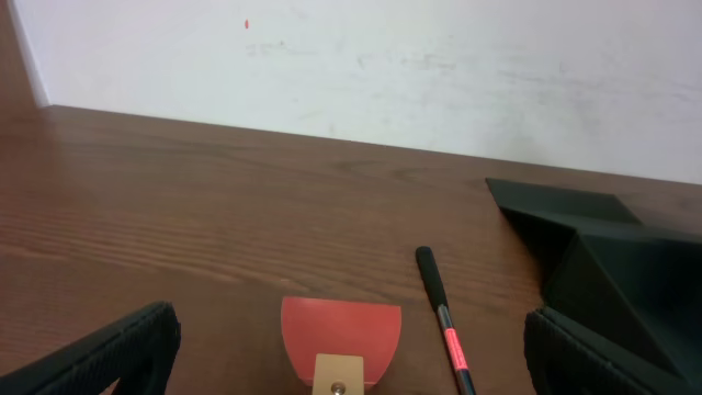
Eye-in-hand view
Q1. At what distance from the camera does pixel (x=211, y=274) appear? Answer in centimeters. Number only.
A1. 32.8

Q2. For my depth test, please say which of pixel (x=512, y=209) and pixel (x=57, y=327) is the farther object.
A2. pixel (x=512, y=209)

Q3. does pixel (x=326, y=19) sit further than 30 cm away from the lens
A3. Yes.

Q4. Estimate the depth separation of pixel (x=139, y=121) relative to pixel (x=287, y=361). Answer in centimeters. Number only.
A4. 34.7

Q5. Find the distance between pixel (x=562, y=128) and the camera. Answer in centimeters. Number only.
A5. 57.5

